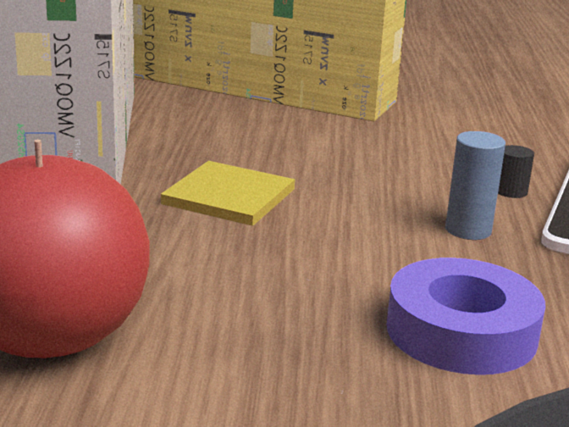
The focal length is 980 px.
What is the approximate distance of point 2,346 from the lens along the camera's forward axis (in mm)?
362

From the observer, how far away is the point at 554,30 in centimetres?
90.9

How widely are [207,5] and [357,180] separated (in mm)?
191

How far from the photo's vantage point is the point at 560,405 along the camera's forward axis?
300 mm

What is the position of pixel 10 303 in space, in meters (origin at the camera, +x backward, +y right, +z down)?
(-0.345, -0.097, 0.032)

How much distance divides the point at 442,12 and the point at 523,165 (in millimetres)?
445

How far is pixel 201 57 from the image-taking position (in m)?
0.69

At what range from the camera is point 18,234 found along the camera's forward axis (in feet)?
1.13

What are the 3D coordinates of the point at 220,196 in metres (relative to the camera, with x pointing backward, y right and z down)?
(-0.519, -0.034, -0.009)

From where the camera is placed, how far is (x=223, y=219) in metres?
0.51

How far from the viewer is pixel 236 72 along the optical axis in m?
0.68

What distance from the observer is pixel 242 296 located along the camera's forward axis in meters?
0.44

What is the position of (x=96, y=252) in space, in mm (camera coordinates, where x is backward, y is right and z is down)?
(-352, -68, 14)

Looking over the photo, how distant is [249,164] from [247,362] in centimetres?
20.8

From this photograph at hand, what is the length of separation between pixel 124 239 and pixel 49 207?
0.100ft

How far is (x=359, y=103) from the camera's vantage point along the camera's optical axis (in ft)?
2.15

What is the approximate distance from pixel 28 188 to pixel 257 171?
21.5cm

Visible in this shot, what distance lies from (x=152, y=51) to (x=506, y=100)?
0.26 meters
